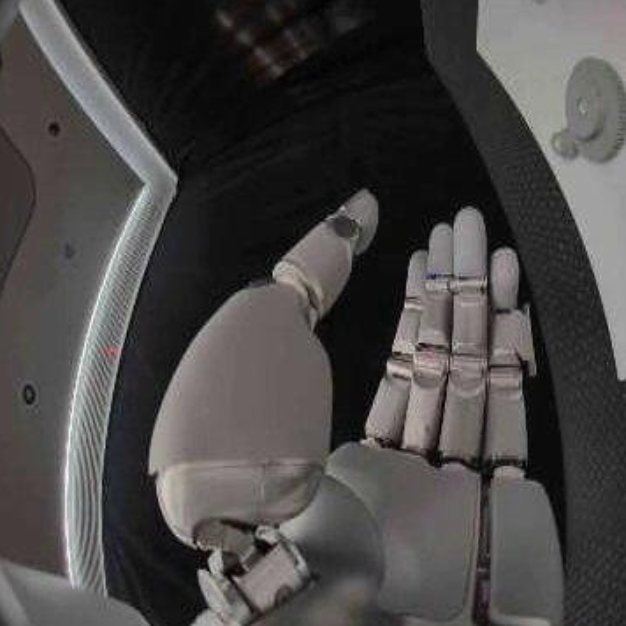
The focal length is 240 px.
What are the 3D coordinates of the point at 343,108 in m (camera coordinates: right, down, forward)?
(0.135, -0.875, 1.089)

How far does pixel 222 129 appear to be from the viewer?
4.986 feet

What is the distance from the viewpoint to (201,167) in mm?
1579

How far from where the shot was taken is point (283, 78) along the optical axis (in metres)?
1.216

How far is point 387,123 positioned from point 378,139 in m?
0.100

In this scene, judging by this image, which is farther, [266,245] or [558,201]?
[266,245]

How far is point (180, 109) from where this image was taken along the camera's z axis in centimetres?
132.1

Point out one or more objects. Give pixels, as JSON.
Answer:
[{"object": "gear", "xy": [596, 108]}]

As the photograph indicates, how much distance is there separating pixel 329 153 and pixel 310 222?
0.327 metres

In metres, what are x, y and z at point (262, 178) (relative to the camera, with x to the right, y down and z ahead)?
(-0.273, -0.555, 1.167)

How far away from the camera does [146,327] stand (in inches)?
49.35

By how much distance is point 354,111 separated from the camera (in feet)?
3.433

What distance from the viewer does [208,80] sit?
1.170 m

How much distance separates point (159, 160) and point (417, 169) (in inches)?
76.47

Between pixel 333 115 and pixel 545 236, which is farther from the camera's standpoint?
pixel 333 115

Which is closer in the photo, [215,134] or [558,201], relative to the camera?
[558,201]

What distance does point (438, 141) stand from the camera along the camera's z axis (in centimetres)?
78.6

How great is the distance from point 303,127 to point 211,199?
635mm
